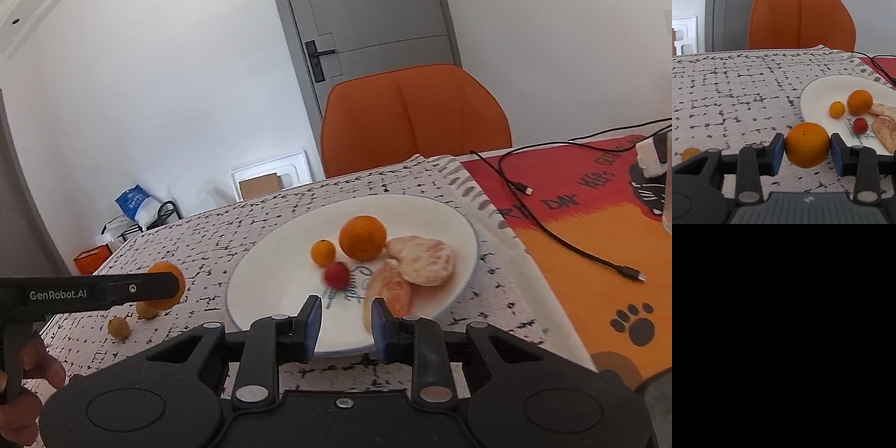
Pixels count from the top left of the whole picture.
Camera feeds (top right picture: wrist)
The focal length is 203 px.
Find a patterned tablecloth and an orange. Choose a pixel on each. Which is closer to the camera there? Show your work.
Patterned tablecloth: pixel (702, 93), depth ≈ 29.5 cm
Orange: pixel (807, 145), depth ≈ 13.7 cm
Depths: 13.7 < 29.5
Closer: orange
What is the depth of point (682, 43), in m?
1.36
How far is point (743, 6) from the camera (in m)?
1.47
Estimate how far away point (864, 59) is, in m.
0.57
